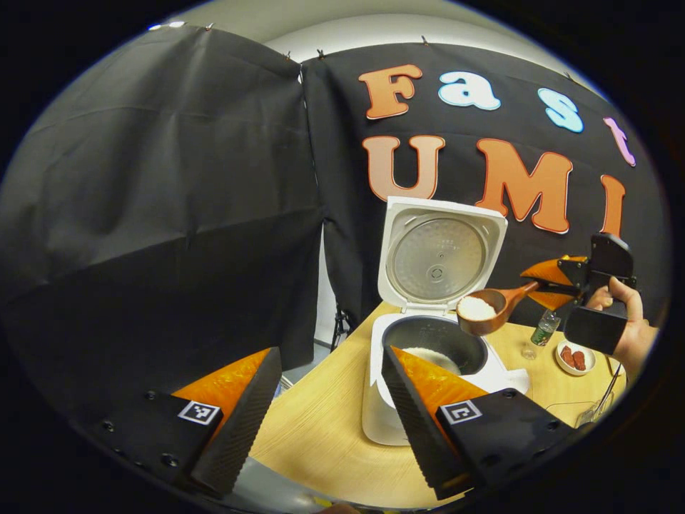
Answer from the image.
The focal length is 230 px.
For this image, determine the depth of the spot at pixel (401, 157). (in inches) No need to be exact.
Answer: Estimated at 32in.
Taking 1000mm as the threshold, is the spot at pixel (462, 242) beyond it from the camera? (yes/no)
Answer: no
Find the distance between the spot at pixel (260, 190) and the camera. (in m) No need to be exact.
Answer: Roughly 0.71m.
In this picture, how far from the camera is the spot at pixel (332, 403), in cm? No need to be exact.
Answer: Somewhere near 38cm.
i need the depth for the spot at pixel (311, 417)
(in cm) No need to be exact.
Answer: Its depth is about 33cm.
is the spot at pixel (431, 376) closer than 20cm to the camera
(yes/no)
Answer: yes
